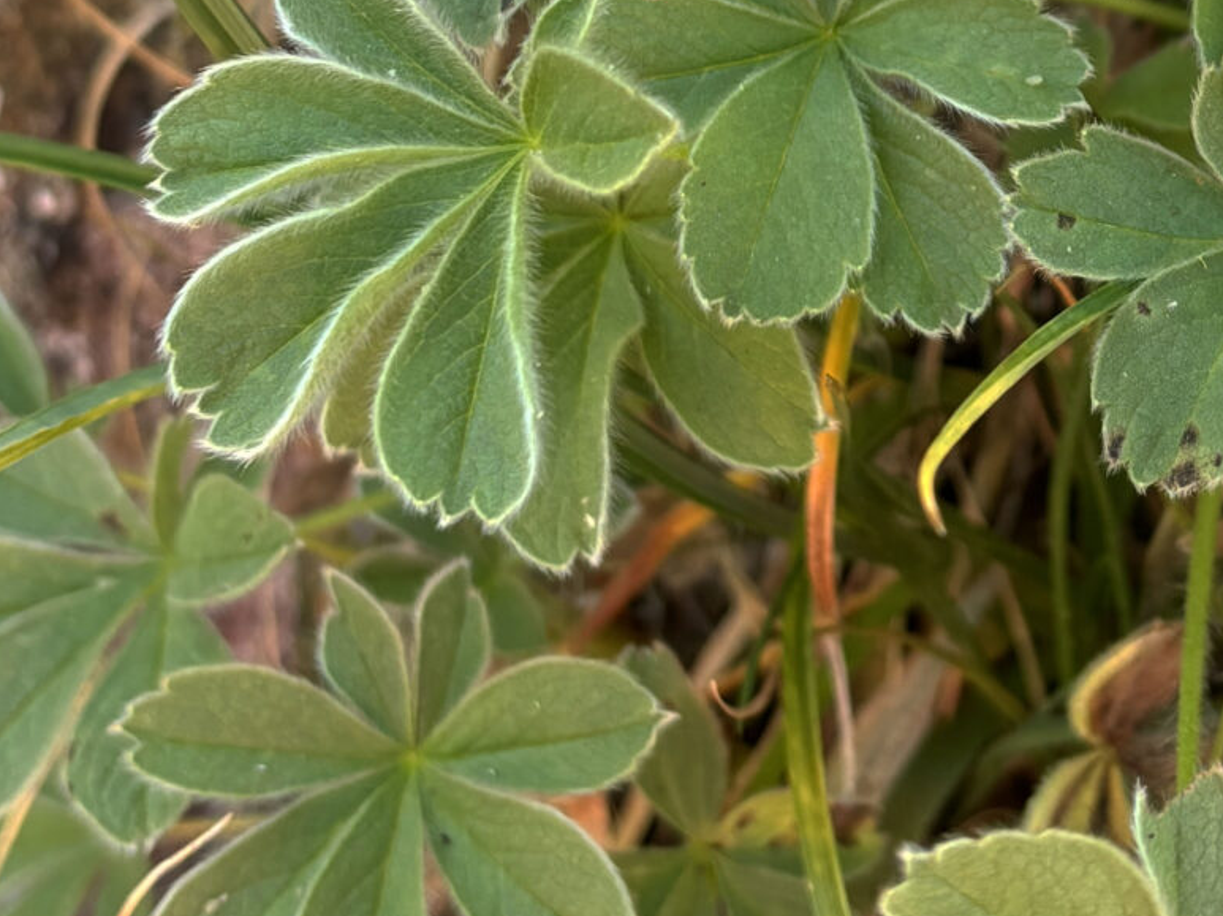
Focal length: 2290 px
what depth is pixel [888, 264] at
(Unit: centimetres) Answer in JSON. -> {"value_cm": 11.0}
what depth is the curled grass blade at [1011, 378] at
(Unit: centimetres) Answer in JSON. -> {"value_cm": 10.9}
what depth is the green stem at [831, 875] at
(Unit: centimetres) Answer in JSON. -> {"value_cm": 12.0}
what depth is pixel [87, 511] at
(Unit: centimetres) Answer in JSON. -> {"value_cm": 13.7}
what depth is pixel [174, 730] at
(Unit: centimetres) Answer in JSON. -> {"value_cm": 12.1}
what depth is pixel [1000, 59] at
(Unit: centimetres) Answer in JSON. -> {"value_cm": 10.8}
